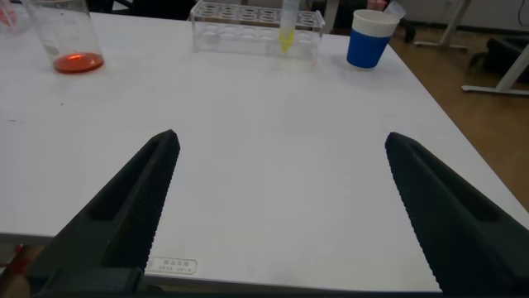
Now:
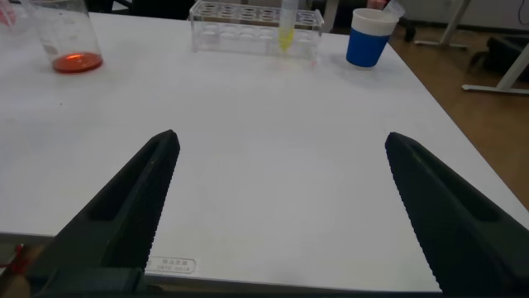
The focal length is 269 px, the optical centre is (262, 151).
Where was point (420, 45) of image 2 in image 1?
[420, 46]
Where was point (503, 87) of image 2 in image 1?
[503, 88]
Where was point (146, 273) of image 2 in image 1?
[147, 274]
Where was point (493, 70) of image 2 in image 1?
[492, 71]
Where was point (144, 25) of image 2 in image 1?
[144, 25]
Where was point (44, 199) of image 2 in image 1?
[45, 200]
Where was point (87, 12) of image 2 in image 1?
[88, 13]
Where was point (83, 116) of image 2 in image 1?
[84, 116]
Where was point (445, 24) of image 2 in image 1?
[445, 25]
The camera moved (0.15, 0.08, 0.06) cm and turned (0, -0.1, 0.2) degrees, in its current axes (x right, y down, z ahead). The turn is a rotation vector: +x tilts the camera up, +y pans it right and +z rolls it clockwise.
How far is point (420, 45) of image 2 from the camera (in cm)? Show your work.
Match in image 1: (420, 46)
Lens distortion: small
Without the rotation = (420, 46) rotated by (0, 0.1, -0.2) degrees = (420, 45)
Disparity in x = 420 - 420 = 0 px, too small to triangulate
Estimated depth ≈ 267.9 cm
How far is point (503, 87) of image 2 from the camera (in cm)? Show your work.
Match in image 1: (503, 88)
Lens distortion: small
Without the rotation = (503, 88) rotated by (0, 0.1, -0.2) degrees = (504, 87)
Disparity in x = 504 - 503 = 1 px, too small to triangulate
Estimated depth ≈ 200.1 cm
